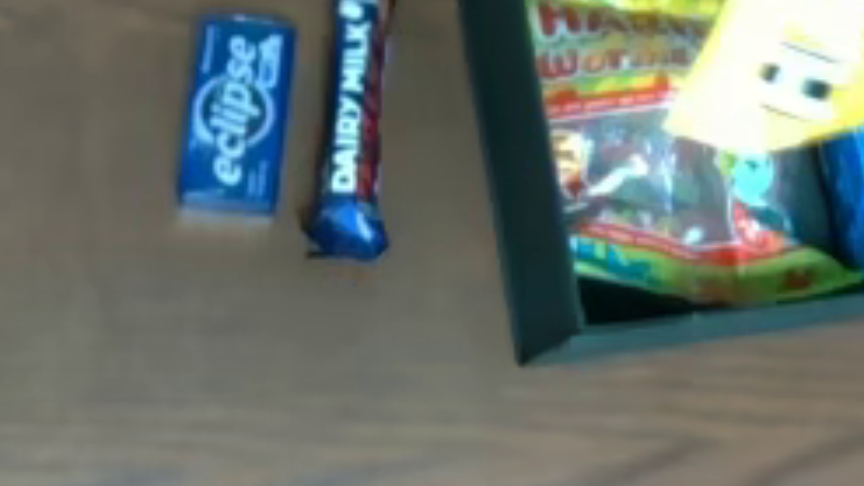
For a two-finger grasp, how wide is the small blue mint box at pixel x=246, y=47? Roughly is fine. I'd put it at 4 centimeters.
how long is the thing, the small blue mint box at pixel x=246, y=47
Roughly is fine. 8 centimeters, roughly.
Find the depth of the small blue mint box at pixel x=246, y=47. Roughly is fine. 46 centimeters, roughly.
